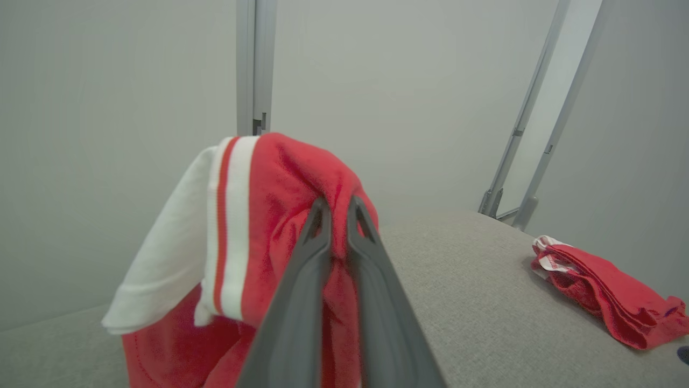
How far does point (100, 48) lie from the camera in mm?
347

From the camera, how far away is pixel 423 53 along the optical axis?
0.645 metres

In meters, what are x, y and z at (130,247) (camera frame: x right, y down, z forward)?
(-0.382, 0.109, 0.460)

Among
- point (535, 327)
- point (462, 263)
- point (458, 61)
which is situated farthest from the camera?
point (458, 61)

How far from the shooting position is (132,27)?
357 mm

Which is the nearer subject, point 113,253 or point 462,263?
point 462,263

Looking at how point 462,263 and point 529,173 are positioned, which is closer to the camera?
point 462,263

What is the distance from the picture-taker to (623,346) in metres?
0.269

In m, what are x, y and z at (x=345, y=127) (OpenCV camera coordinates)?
(0.003, -0.136, 0.615)

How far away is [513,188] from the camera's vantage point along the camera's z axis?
112.5 centimetres

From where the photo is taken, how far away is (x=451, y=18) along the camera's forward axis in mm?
643

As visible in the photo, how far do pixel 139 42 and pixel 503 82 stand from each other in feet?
3.113

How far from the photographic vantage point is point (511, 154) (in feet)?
3.340

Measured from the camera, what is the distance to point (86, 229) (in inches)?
16.31

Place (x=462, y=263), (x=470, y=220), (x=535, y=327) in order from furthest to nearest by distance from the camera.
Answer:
(x=470, y=220) → (x=462, y=263) → (x=535, y=327)

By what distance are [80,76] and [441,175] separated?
34.38 inches

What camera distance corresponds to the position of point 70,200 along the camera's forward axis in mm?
388

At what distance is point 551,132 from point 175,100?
1262 mm

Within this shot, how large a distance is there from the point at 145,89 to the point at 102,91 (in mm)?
54

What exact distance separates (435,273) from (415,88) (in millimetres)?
498

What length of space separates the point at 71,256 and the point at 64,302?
0.316ft

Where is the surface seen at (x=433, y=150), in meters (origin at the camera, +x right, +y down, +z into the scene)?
(0.271, -0.108, 0.804)

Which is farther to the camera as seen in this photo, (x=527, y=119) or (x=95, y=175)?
(x=527, y=119)
